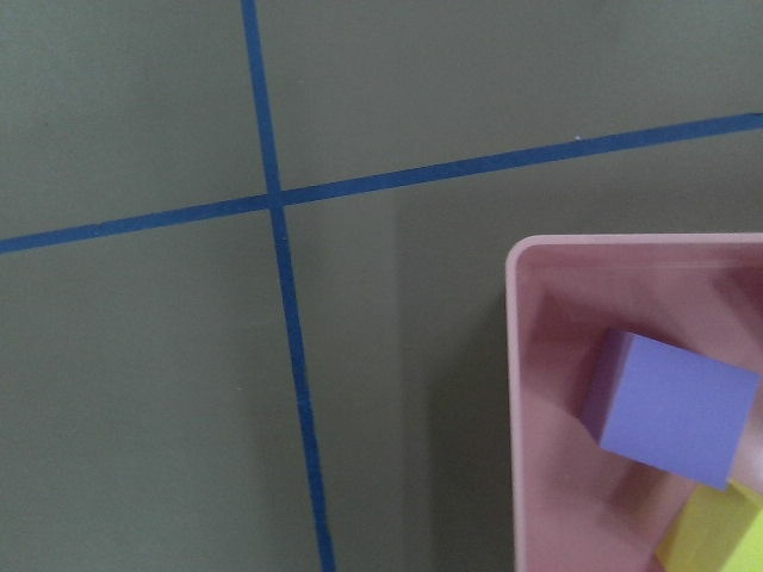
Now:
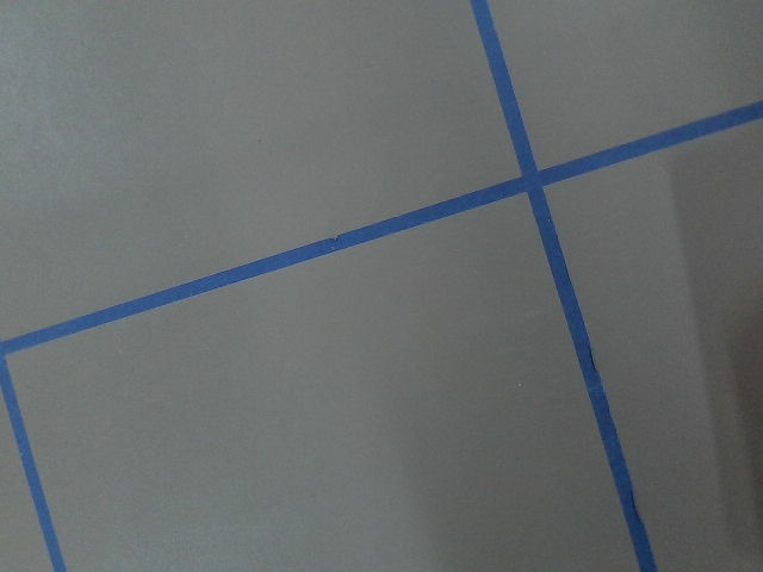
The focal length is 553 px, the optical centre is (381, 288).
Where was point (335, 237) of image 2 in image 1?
[99, 226]
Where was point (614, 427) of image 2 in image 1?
[316, 440]
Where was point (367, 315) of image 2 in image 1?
[117, 303]
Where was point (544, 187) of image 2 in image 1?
[282, 207]
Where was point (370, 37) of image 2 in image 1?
[153, 45]
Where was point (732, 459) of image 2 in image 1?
[415, 488]
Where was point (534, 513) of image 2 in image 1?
[236, 510]
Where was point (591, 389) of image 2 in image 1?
[301, 402]
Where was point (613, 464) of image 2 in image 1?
[310, 475]
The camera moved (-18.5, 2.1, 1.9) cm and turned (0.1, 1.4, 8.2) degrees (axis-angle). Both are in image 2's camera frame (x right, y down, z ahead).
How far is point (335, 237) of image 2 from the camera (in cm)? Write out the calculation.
Same point in image 1: (99, 226)
Lens distortion: small
Without the rotation = (99, 226) rotated by (-0.1, -1.4, -8.2) degrees = (76, 269)
Disparity in x = 76 - 335 = -259 px
Pixels from centre = 76 - 381 = -305 px
Depth = (focal length × move right - pixels from centre × move ahead) / disparity = (553 × (-18.5) - (-305) × 1.9) / (-259) = (-10230.5 - (-579.5)) / (-259) = -9651 / (-259) = 37.3 cm
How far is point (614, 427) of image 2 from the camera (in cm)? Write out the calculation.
Same point in image 1: (316, 440)
Lens distortion: small
Without the rotation = (316, 440) rotated by (-0.1, -1.4, -8.2) degrees = (325, 450)
Disparity in x = 325 - 614 = -289 px
Pixels from centre = 325 - 381 = -56 px
Depth = (focal length × move right - pixels from centre × move ahead) / disparity = (553 × (-18.5) - (-56) × 1.9) / (-289) = (-10230.5 - (-106.4)) / (-289) = -10124.1 / (-289) = 35.0 cm
